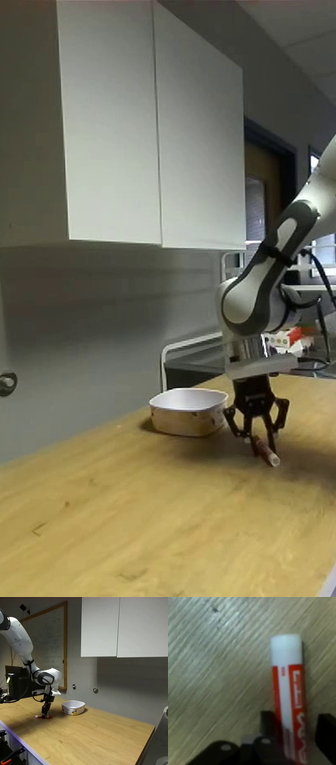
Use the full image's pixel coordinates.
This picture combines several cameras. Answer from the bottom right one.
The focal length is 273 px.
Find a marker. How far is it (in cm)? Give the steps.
Position in the image: (287, 681)
Edges: (275, 707), (304, 705)
Span in pixels = √((304 − 275)² + (707 − 705)²) = 29 px
Real span ≈ 1.7 cm
Depth = focal length × real span ÷ span in pixels = 273 × 1.7 ÷ 29 = 16.0 cm
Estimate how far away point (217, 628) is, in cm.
17.0
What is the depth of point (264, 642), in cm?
16.8
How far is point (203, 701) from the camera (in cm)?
17.6
